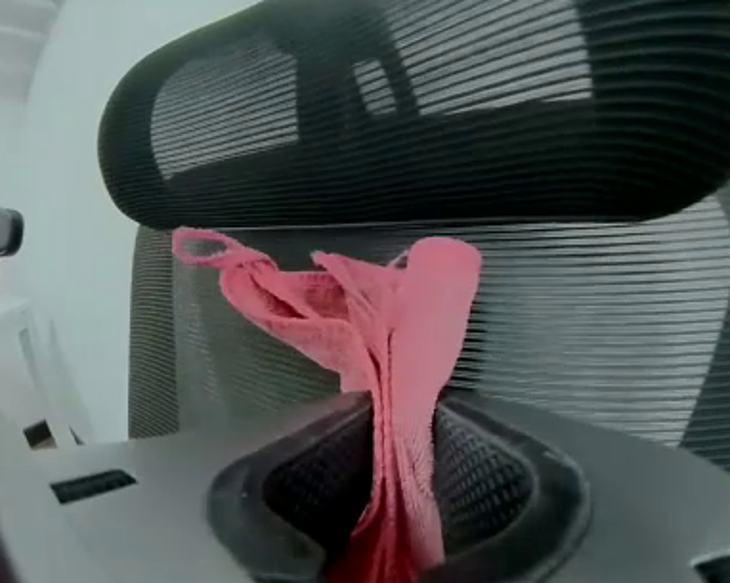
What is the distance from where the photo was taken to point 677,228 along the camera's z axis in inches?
3.33

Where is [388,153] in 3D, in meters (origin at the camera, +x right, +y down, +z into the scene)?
(0.009, -0.056, 0.109)

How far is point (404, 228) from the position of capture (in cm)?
14.8

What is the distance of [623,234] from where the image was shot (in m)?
0.097

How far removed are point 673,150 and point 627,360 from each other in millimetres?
98

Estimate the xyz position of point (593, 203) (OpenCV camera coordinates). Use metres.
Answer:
(0.083, -0.030, 0.082)

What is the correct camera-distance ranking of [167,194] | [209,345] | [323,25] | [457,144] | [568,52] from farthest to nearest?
[209,345]
[167,194]
[323,25]
[457,144]
[568,52]

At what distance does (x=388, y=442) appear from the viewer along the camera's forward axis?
99 millimetres

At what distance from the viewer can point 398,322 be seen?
10.3 cm

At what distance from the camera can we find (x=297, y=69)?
12.2 centimetres

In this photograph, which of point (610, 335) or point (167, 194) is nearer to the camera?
point (610, 335)

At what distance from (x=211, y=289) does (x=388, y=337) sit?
205mm

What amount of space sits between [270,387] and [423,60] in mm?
218

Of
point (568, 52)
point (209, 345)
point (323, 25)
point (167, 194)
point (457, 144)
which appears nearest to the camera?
point (568, 52)

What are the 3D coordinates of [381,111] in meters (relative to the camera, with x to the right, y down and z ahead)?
(0.005, -0.073, 0.104)

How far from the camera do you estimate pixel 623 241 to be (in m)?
0.097

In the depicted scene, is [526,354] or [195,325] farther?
[195,325]

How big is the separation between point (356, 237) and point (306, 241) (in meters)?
0.037

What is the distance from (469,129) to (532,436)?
0.096 metres

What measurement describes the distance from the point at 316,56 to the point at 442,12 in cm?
6.9

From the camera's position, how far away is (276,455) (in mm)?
68

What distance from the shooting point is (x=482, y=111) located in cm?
8.0

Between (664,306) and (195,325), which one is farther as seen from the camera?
(195,325)
